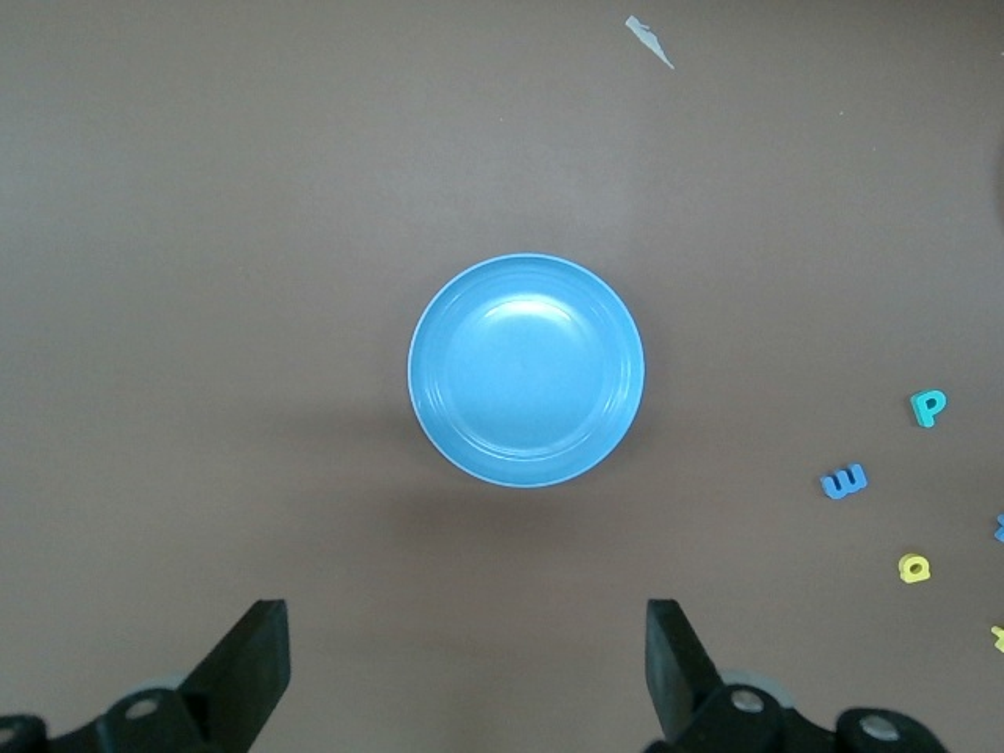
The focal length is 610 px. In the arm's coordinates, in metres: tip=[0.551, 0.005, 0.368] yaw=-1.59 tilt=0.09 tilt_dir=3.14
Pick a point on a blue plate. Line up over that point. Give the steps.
Blue plate: pixel (524, 360)
Spot straight below the gripper: (494, 381)
Offset right in the image ≈ 0.027 m
Offset up in the image ≈ 0.018 m
Image right, in the arm's axes = (cos(yaw), sin(yaw)) = (cos(-1.59), sin(-1.59)) = (-0.019, -1.000)
Image up, in the arm's axes = (-sin(yaw), cos(yaw)) = (1.000, -0.019)
Move = offset right × image right + offset up × image up = 0.027 × (-0.019, -1.000) + 0.018 × (1.000, -0.019) = (0.017, -0.027) m
Goal = tip + move = (0.551, 0.005) + (0.017, -0.027) = (0.568, -0.022) m
Distance to move = √(0.017² + (-0.027)²) = 0.032 m
Lined up to begin with (within 0.02 m)? 0.032 ≥ 0.02, so no
